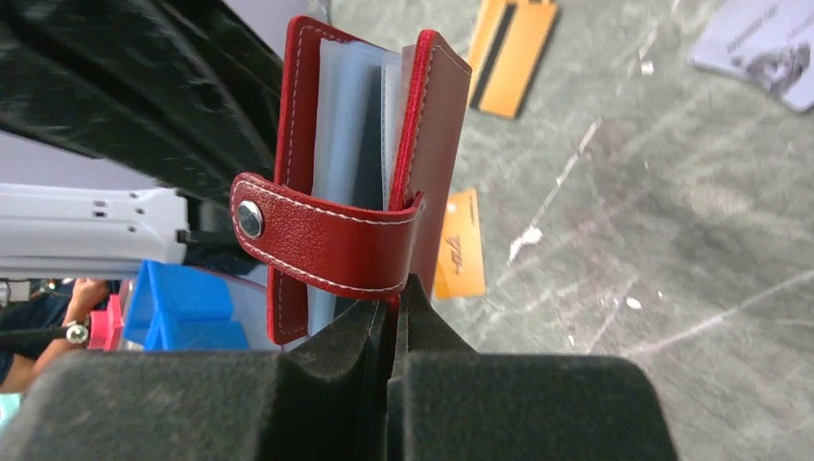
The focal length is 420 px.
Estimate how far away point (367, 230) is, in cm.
9.4
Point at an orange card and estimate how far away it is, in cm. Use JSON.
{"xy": [459, 269], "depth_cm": 34.3}
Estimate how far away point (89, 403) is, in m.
0.031
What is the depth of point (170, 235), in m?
0.383
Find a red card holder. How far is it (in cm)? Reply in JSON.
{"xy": [343, 249], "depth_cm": 9.5}
